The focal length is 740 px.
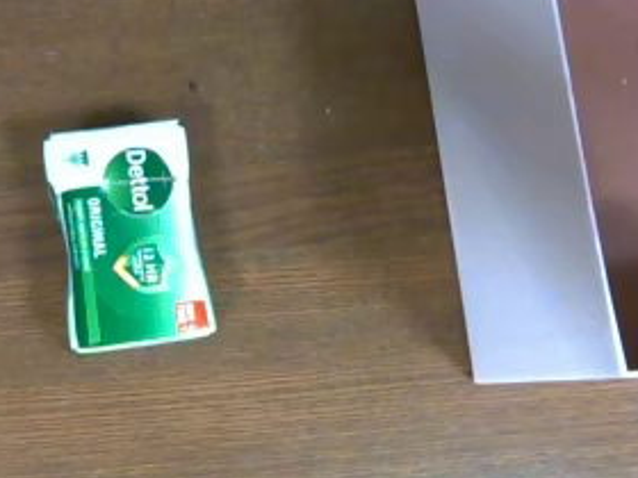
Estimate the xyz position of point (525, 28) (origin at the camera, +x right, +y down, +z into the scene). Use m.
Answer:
(0.070, -0.074, 0.284)

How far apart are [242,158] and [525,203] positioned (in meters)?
0.115

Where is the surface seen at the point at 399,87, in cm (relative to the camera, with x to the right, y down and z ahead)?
(3.5, -6.8, 35.4)

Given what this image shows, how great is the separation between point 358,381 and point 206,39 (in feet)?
0.539

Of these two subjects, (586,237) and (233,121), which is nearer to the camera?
(586,237)

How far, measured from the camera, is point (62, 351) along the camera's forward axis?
285 millimetres

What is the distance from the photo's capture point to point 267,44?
0.341 meters

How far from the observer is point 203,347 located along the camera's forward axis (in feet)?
0.992

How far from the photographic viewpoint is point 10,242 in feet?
0.948

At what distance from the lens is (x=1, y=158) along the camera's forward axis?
29.5 cm

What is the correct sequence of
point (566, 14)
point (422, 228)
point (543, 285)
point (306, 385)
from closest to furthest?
point (543, 285), point (306, 385), point (422, 228), point (566, 14)

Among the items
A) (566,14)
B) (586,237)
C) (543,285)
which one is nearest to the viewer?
(586,237)

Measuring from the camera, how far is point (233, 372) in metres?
0.303

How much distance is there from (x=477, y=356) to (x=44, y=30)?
234mm

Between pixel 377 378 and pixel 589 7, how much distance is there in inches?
8.25

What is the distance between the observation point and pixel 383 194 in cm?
34.0

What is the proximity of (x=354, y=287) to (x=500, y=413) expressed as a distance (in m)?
0.082

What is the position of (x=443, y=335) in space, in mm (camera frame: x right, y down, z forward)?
(52, 42, 333)

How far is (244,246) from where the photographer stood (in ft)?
1.039

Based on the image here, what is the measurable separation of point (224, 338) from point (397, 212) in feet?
0.314

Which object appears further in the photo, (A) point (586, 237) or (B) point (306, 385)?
(B) point (306, 385)

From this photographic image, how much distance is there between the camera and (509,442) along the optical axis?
33.0 centimetres

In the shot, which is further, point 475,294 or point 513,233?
point 475,294
